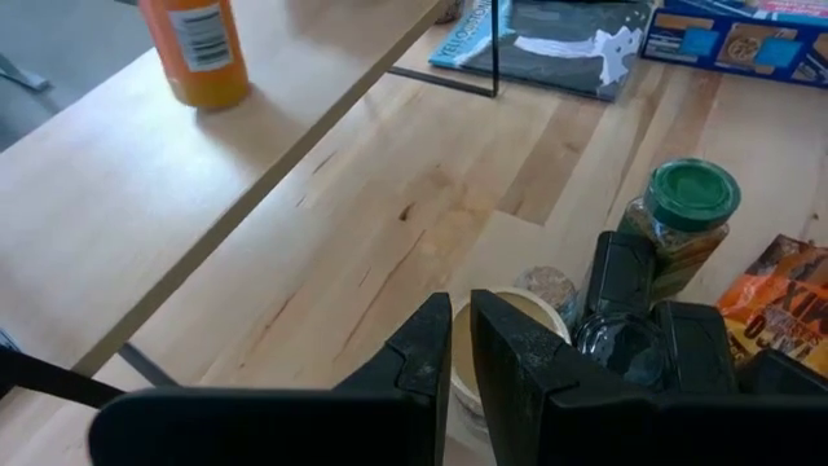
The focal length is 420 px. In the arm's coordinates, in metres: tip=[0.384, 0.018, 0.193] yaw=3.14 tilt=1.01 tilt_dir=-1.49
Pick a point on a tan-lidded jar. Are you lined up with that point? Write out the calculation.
Tan-lidded jar: at (462, 352)
Going straight down, the gripper lands at: (475, 456)
Gap right in the image ≈ -0.001 m
Gap up in the image ≈ 0.023 m
Image right, in the arm's axes = (cos(yaw), sin(yaw)) = (cos(3.14), sin(3.14)) = (-1.000, 0.002)
Image up, in the arm's axes = (-sin(yaw), cos(yaw)) = (-0.002, -1.000)
Move = gap right * image right + gap up * image up = -0.001 * (-1.000, 0.002) + 0.023 * (-0.002, -1.000) = (0.001, -0.023) m
New position = tip + move = (0.384, 0.018) + (0.001, -0.023) = (0.385, -0.005) m
Distance to move = sqrt(0.001^2 + (-0.023)^2) = 0.023 m
Lined up (within 0.02 m)? 0.023 >= 0.02, so no
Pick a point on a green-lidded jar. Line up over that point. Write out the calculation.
Green-lidded jar: at (679, 223)
Going straight down, the gripper lands at: (475, 456)
Gap right in the image ≈ 0.122 m
Gap up in the image ≈ 0.091 m
Image right, in the arm's axes = (cos(yaw), sin(yaw)) = (cos(3.14), sin(3.14)) = (-1.000, 0.002)
Image up, in the arm's axes = (-sin(yaw), cos(yaw)) = (-0.002, -1.000)
Move = gap right * image right + gap up * image up = 0.122 * (-1.000, 0.002) + 0.091 * (-0.002, -1.000) = (-0.122, -0.091) m
New position = tip + move = (0.384, 0.018) + (-0.122, -0.091) = (0.262, -0.073) m
Distance to move = sqrt((-0.122)^2 + (-0.091)^2) = 0.152 m
Lined up before the move (within 0.02 m)? 0.152 >= 0.02, so no
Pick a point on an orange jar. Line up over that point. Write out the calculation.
Orange jar: at (196, 48)
Going straight down, the gripper lands at: (475, 456)
Gap right in the image ≈ -0.140 m
Gap up in the image ≈ 0.182 m
Image right, in the arm's axes = (cos(yaw), sin(yaw)) = (cos(3.14), sin(3.14)) = (-1.000, 0.002)
Image up, in the arm's axes = (-sin(yaw), cos(yaw)) = (-0.002, -1.000)
Move = gap right * image right + gap up * image up = -0.140 * (-1.000, 0.002) + 0.182 * (-0.002, -1.000) = (0.140, -0.182) m
New position = tip + move = (0.384, 0.018) + (0.140, -0.182) = (0.524, -0.164) m
Distance to move = sqrt(0.140^2 + (-0.182)^2) = 0.230 m
Lined up before the move (within 0.02 m)? 0.230 >= 0.02, so no
